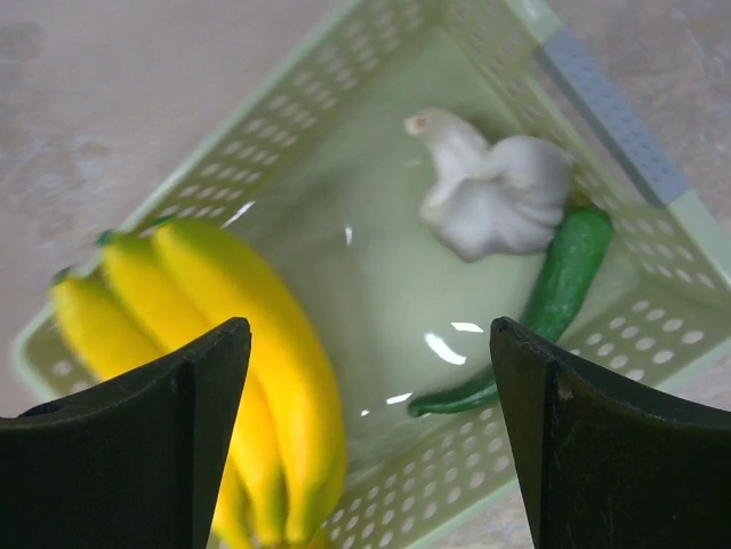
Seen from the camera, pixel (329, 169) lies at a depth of 27 cm.
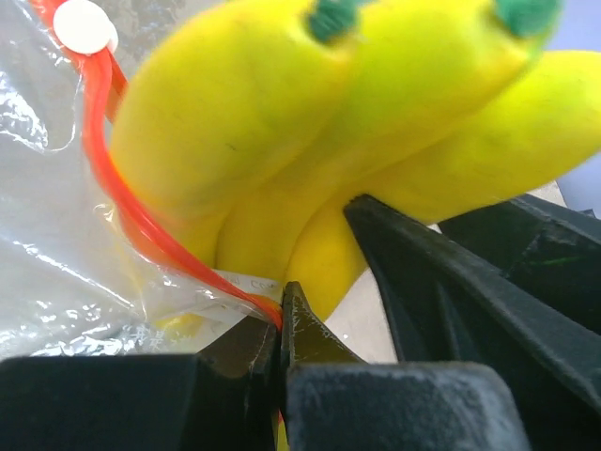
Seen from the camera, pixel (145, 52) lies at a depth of 36 cm.
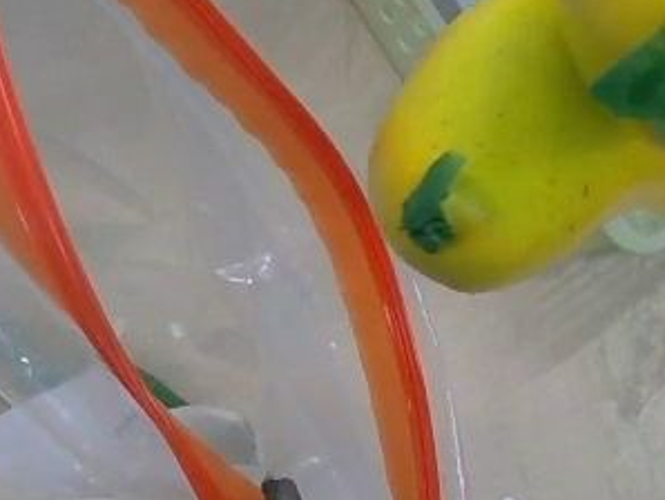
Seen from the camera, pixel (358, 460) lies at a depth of 35 cm.
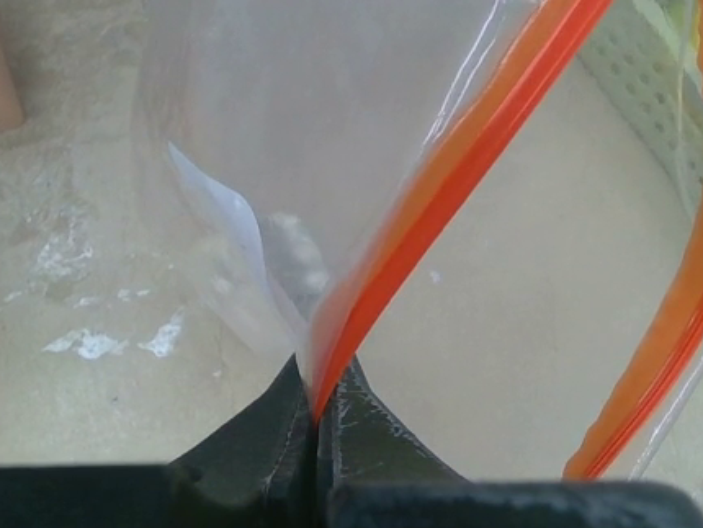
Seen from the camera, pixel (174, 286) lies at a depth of 35 cm.
